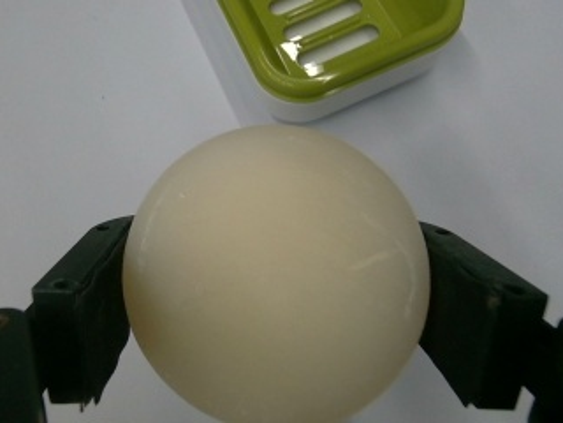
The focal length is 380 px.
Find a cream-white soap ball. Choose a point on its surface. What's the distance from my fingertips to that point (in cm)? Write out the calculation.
Where the fingertips would meet: pixel (258, 240), depth: about 11.2 cm
Cream-white soap ball: pixel (277, 265), depth: about 7.0 cm
Ahead = object depth - fingertip depth = 7.0 - 11.2 = -4.2 cm
Right of the fingertips: about 0.0 cm
Down from the fingertips: about 0.1 cm
Total distance = sqrt(ahead^2 + right^2 + down^2) = sqrt((-4.2)^2 + 0.0^2 + 0.1^2) = 4.2 cm
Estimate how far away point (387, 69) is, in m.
0.156
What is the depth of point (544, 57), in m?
0.181
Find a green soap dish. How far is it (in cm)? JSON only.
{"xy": [331, 50], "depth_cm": 18.8}
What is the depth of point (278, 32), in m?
0.189
